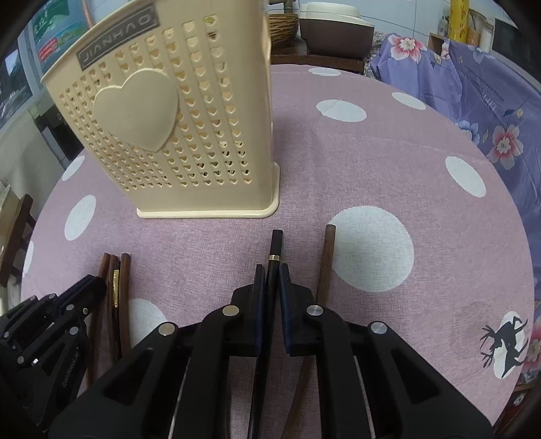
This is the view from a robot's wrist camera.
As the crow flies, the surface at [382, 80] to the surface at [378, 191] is 54.6 cm.
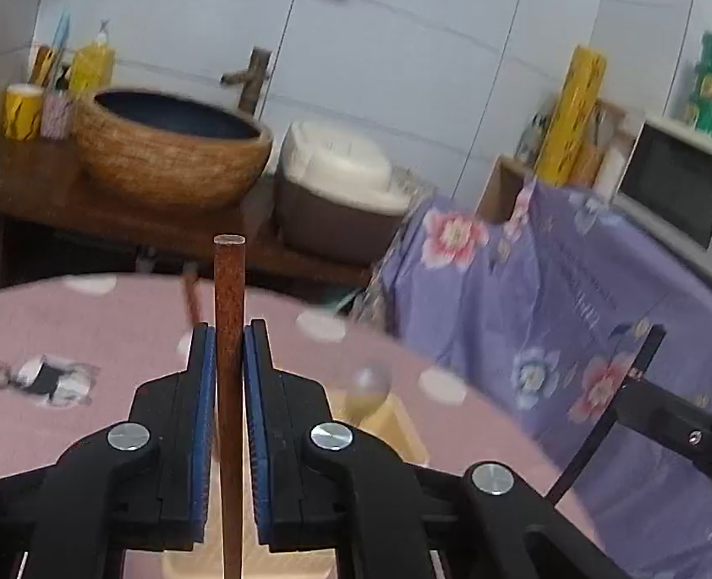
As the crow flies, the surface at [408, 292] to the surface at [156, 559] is 69.0 cm.
